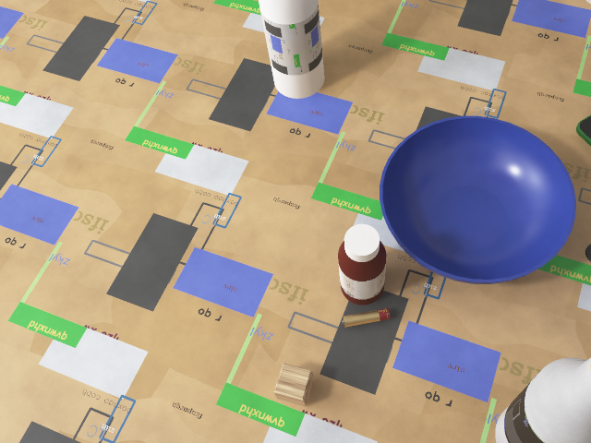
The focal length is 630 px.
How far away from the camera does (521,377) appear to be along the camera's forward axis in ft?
1.824

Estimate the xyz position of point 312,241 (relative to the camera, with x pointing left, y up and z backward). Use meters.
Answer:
(-0.018, -0.020, -0.642)

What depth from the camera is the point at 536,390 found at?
0.413m

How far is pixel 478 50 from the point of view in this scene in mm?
741

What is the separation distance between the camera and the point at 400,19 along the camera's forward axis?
0.776 meters

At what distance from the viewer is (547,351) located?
0.564m

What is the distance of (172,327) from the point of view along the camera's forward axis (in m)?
0.613

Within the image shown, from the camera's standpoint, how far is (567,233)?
0.563 metres

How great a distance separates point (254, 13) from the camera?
80.5 centimetres

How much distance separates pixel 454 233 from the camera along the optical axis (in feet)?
2.053

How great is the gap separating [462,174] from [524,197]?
0.221 feet

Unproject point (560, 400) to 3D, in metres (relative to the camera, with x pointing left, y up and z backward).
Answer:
(-0.166, -0.112, -0.387)

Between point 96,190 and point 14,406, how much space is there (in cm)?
23.3

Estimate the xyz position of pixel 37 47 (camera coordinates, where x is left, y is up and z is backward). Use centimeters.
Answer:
(32.5, 22.0, -81.1)

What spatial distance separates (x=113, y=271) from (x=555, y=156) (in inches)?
17.96

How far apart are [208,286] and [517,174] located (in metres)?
0.335

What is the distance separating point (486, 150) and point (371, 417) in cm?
29.7
